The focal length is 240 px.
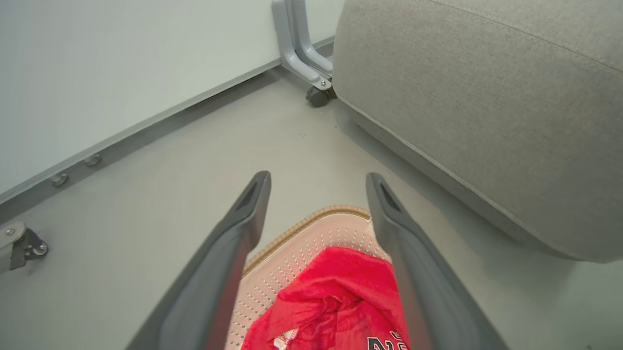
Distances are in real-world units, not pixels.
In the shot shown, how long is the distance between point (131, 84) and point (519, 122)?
69.7 centimetres

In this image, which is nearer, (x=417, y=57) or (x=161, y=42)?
(x=417, y=57)

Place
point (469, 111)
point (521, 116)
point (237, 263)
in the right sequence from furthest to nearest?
point (469, 111) → point (521, 116) → point (237, 263)

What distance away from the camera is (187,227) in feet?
1.583

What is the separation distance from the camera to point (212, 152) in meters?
0.600

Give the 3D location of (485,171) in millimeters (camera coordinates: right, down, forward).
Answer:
(249, 5, 338)

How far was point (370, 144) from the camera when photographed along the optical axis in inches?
23.18

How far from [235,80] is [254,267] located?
54.8 cm

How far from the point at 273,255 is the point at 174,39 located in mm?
518

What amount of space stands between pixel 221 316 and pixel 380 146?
1.847 feet

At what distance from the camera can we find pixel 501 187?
33.2cm

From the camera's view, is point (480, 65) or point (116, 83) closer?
point (480, 65)

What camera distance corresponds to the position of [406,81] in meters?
0.366

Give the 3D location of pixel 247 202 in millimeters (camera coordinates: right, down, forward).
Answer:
(-24, 13, 88)

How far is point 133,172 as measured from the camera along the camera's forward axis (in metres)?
0.576

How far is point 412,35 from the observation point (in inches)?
13.06

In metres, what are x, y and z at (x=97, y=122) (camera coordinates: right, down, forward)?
(-0.473, -0.101, 0.509)

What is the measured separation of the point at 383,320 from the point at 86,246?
0.579 m

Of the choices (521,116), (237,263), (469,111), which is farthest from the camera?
(469,111)

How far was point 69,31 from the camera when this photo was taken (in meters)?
0.396

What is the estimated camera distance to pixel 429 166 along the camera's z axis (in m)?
0.430

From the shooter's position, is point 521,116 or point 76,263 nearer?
point 521,116

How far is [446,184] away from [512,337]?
0.254 m
